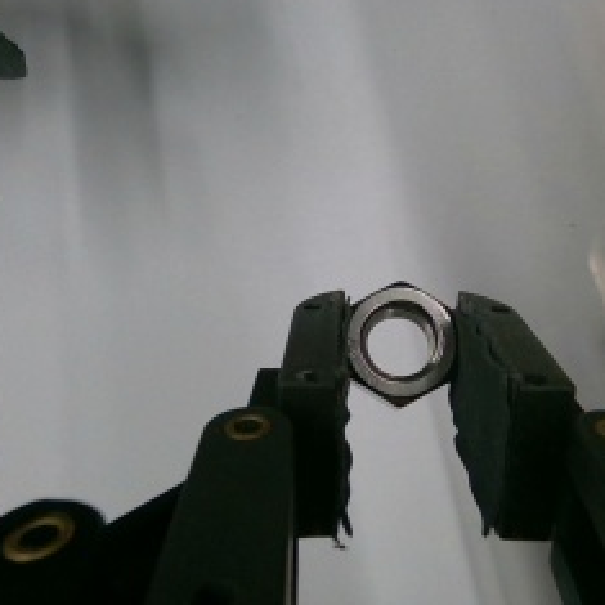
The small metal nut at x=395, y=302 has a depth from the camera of 95 mm.
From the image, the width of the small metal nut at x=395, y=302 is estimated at 18 mm.
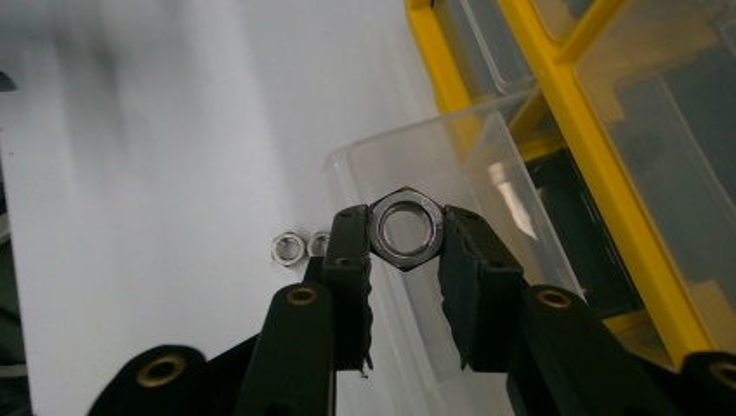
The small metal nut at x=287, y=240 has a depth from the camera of 250 mm.
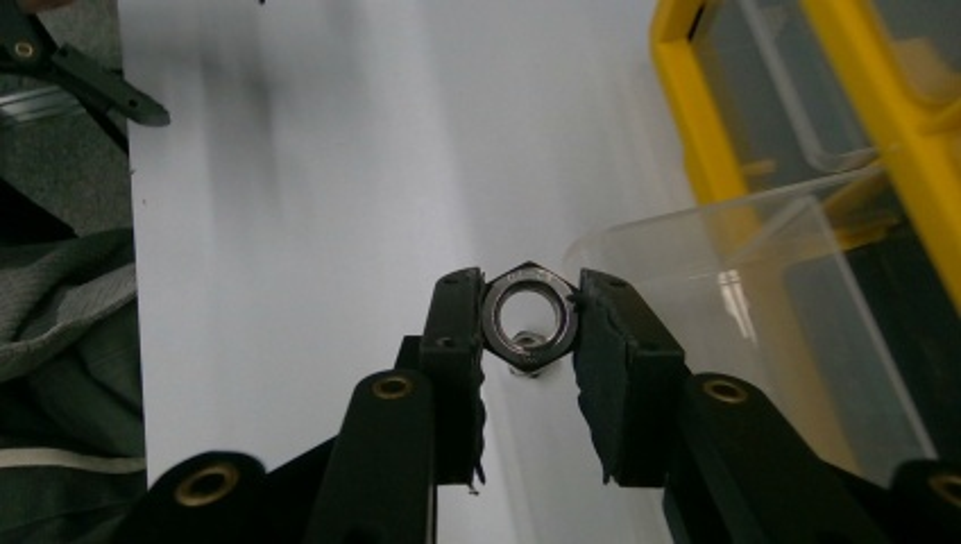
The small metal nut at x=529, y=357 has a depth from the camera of 93 mm.
